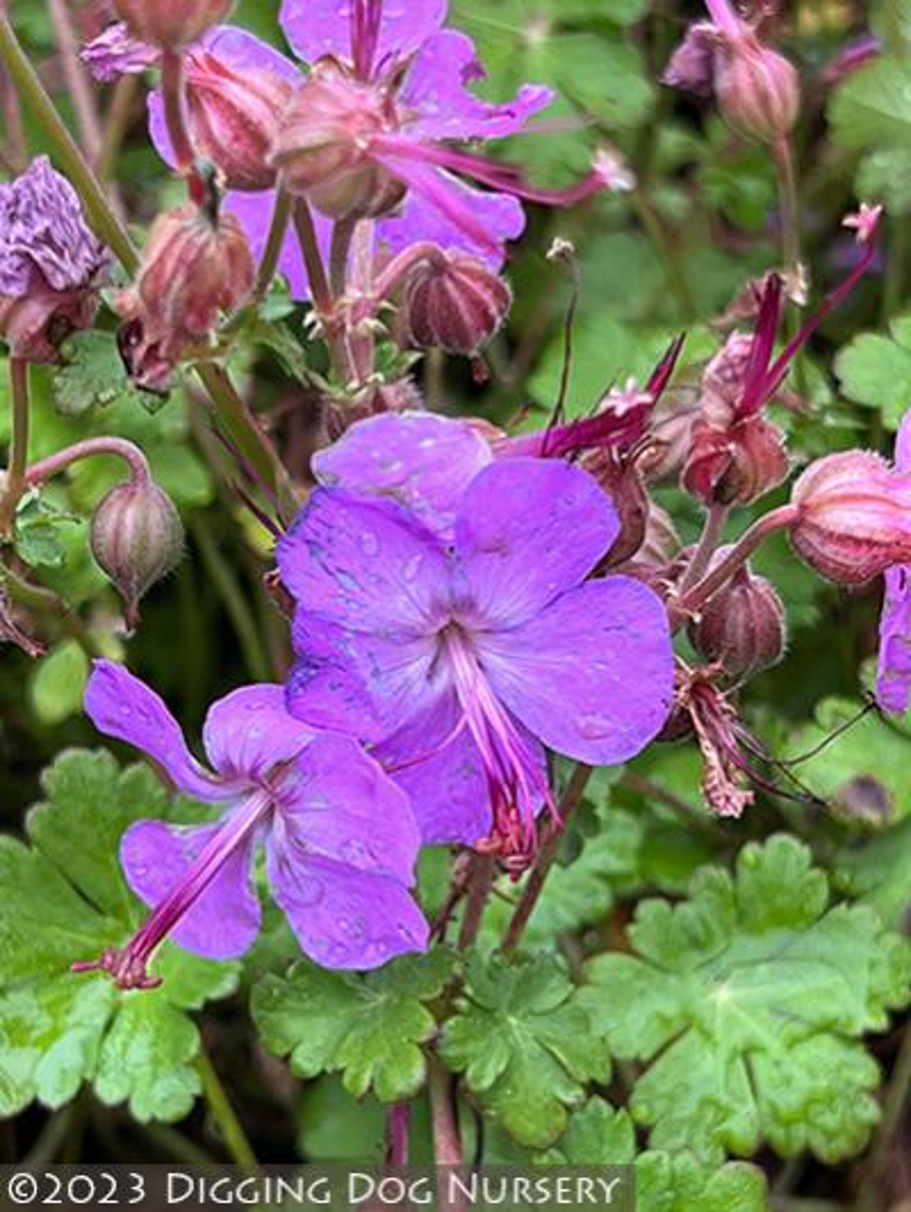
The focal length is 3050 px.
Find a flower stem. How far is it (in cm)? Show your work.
Location: (547, 857)
Edges: (504, 953), (586, 766)
Apparent span = √((586 − 504)² + (953 − 766)²) = 204 px
Real span ≈ 1.5 cm
Depth = focal length × real span ÷ apparent span = 3050 × 1.5 ÷ 204 = 22.4 cm
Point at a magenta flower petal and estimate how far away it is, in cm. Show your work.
Location: (588, 670)
Edges: (499, 695), (670, 645)
Apparent span = √((670 − 499)² + (695 − 645)²) = 178 px
Real span ≈ 1.2 cm
Depth = focal length × real span ÷ apparent span = 3050 × 1.2 ÷ 178 = 20.6 cm
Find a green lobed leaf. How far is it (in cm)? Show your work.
Location: (356, 1021)
Edges: (258, 1024), (433, 1019)
Apparent span = √((433 − 258)² + (1024 − 1019)²) = 175 px
Real span ≈ 1.3 cm
Depth = focal length × real span ÷ apparent span = 3050 × 1.3 ÷ 175 = 22.7 cm
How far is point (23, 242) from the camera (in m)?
0.215
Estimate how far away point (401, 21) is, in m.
0.221
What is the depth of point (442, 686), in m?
0.209
